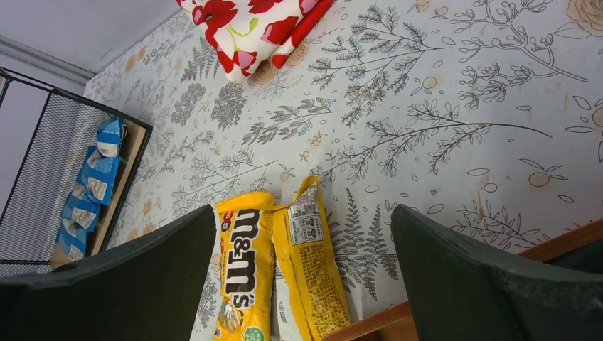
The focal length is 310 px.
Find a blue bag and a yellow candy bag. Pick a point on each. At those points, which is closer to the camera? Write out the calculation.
Blue bag: at (80, 211), depth ≈ 43.2 cm
Yellow candy bag: at (244, 224), depth ≈ 25.5 cm
Compare the depths: 25.5 < 43.2
Closer: yellow candy bag
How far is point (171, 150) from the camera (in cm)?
39.7
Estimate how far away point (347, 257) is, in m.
0.21
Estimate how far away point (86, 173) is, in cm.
44.2
